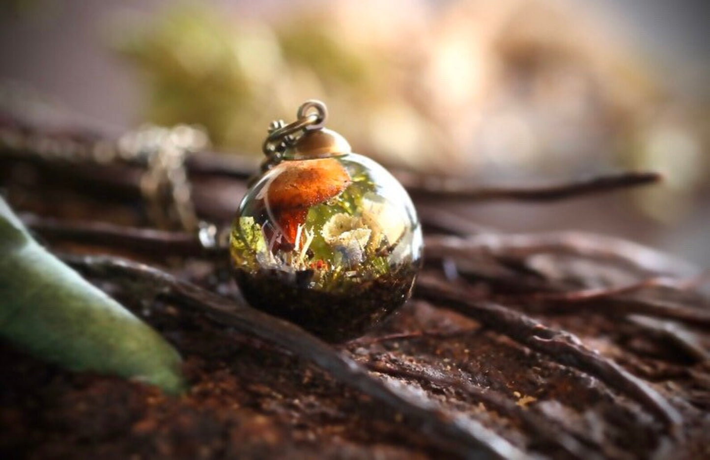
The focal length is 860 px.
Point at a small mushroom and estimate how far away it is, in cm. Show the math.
Pixel: (299, 194)
Edge pixels: (266, 235), (331, 158)
Apparent size = √((331 - 266)² + (235 - 158)²) = 101 px
Physical size ≈ 1.1 cm
Distance = focal length × physical size / apparent size = 860 × 1.1 / 101 = 9.4 cm
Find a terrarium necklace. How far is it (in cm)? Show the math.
Pixel: (325, 233)
Edge pixels: (299, 107), (355, 335)
Apparent size = √((355 - 299)² + (335 - 107)²) = 235 px
Physical size ≈ 2.5 cm
Distance = focal length × physical size / apparent size = 860 × 2.5 / 235 = 9.1 cm
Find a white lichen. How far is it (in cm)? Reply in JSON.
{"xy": [347, 237], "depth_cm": 9.0}
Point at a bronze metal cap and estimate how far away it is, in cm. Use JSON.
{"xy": [318, 145], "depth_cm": 9.4}
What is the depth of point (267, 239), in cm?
9.1
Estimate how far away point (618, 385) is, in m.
0.088
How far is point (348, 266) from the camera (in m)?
0.090
